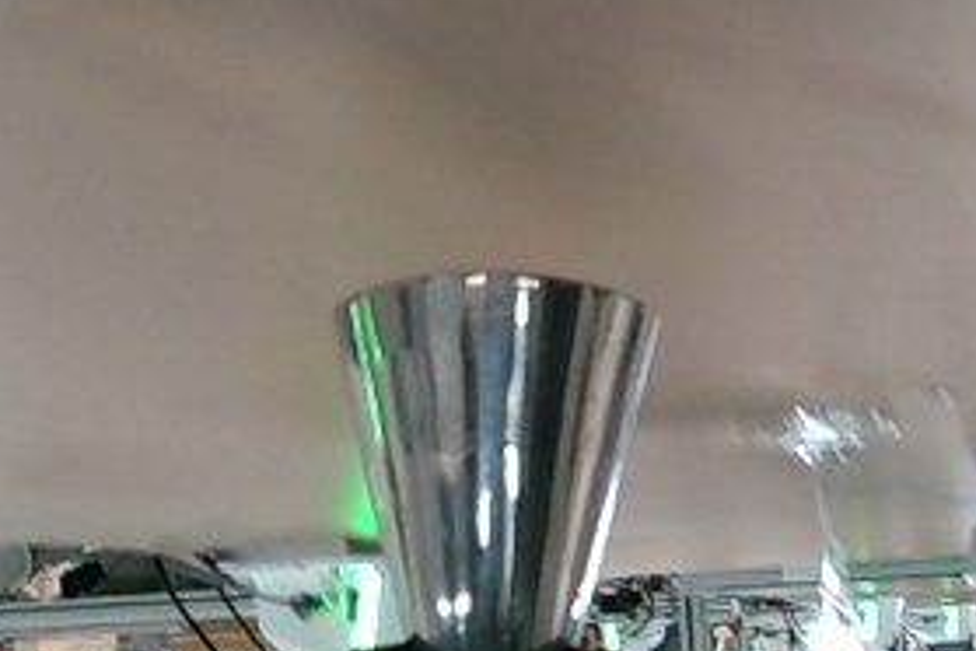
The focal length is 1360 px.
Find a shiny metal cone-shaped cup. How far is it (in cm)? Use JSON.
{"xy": [498, 383], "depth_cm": 15.0}
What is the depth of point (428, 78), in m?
0.226
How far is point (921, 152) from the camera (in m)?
0.271
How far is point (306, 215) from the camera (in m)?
0.293
